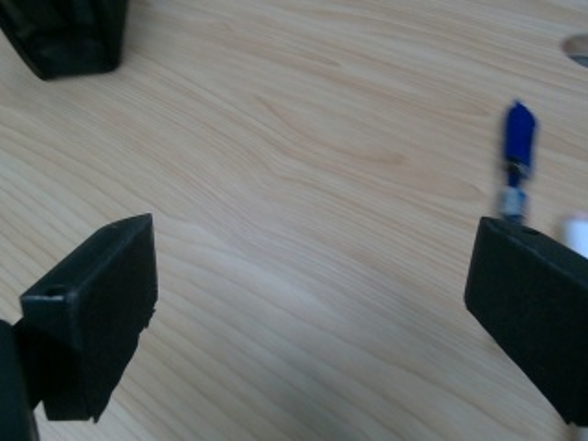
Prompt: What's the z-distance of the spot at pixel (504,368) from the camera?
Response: About 14.9 cm from the camera.

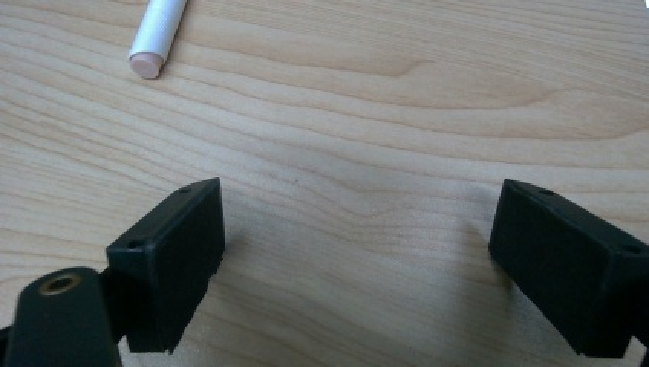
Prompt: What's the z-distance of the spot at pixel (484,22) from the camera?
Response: About 15.1 cm from the camera.

